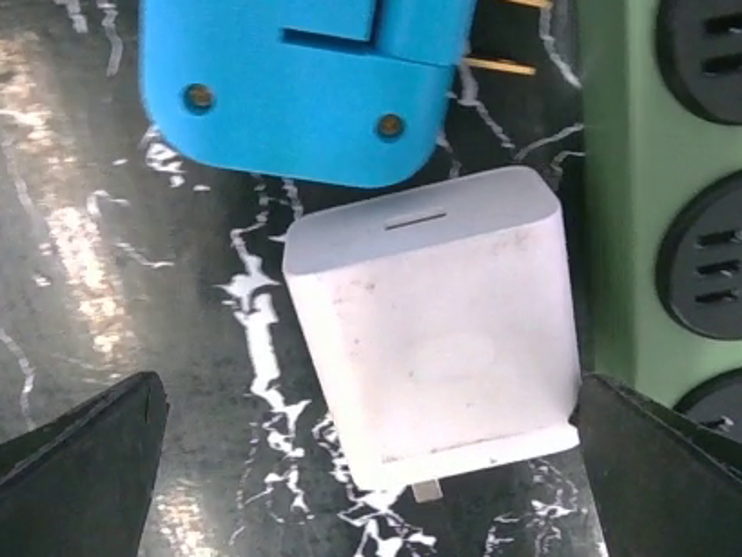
How broad is the white adapter (inches)? Reply in plain English.
Close to 2.0 inches.
Report the depth value at the white adapter. Answer in inches. Reply in plain English.
Somewhere near 5.2 inches.
